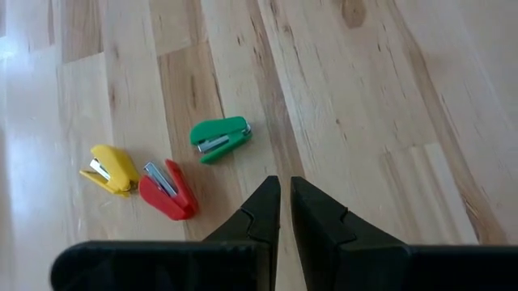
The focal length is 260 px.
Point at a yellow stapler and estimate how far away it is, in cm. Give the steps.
Position in the image: (108, 169)
Endpoints: (93, 157), (138, 183)
Apparent size = sqrt((138 - 93)^2 + (183 - 157)^2) = 52 px
Actual size: about 3.7 cm
Distance from the camera = focal length * actual size / apparent size = 260 * 3.7 / 52 = 18.5 cm
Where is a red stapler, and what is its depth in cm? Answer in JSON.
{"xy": [168, 190], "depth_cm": 16.9}
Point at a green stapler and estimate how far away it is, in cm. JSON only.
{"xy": [218, 139], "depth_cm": 17.2}
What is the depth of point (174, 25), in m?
0.210
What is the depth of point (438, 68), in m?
0.176
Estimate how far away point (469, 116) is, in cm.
16.7
